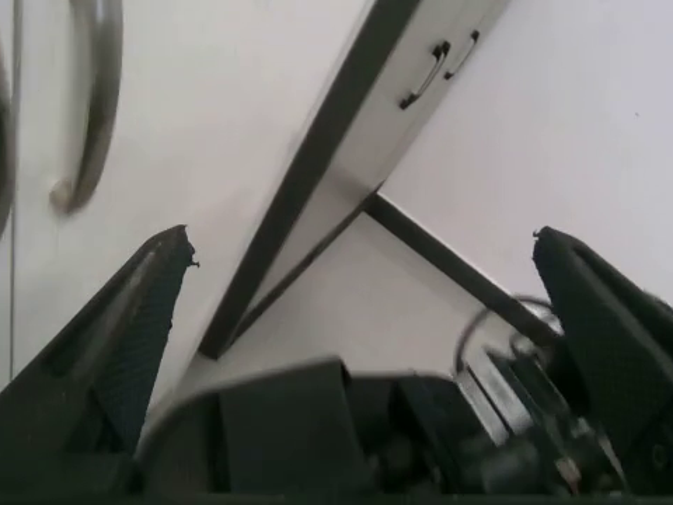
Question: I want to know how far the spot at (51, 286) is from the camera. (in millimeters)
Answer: 248

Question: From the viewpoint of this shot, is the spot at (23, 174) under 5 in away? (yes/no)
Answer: no

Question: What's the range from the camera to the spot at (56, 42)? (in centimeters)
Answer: 18.5

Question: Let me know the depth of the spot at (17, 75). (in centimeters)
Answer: 17.4

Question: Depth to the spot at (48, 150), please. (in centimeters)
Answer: 20.5

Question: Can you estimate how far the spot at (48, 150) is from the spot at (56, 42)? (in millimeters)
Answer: 48

